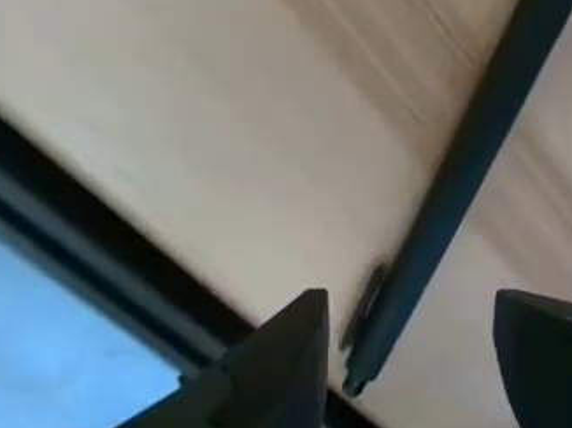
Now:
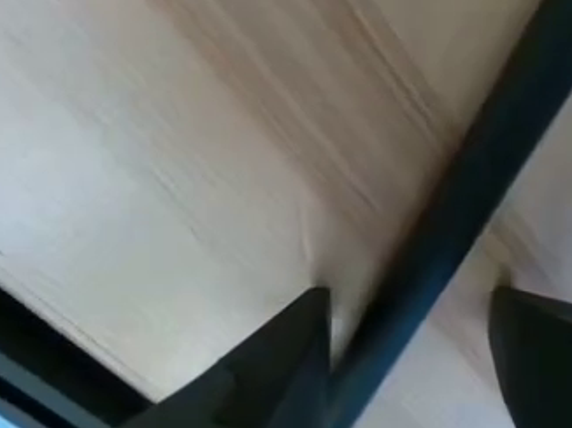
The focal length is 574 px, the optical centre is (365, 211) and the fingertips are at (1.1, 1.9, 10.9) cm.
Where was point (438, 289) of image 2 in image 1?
[472, 193]
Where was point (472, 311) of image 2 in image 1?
[503, 201]
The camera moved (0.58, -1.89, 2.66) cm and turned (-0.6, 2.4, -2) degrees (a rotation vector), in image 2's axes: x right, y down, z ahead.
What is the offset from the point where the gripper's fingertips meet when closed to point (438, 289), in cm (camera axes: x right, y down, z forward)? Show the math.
In image 1: (472, 193)
Lens distortion: small
With the camera's turn undone = (472, 193) rotated by (0.6, -2.4, 2) degrees = (448, 190)
Parallax in y = 190 - 289 = -99 px
Pixels from centre = 190 - 211 = -21 px
Depth = (focal length * move down - pixels from centre * move ahead) / parallax = (574 * (-1.89) - (-21) * 2.66) / (-99) = (-1084.86 - (-55.86)) / (-99) = -1029 / (-99) = 10.4 cm
Right of the camera = (x - centre x) * depth / focal length = (438 - 365) * 10.4 / 574 = 1.3 cm
Down from the camera = (y - centre y) * depth / focal length = (289 - 211) * 10.4 / 574 = 1.4 cm
Offset = (right, down, depth) - fingertips = (1.3, 1.4, 10.4) - (1.1, 1.9, 10.9) = (0.2, -0.5, -0.5) cm
Between the fingers? yes
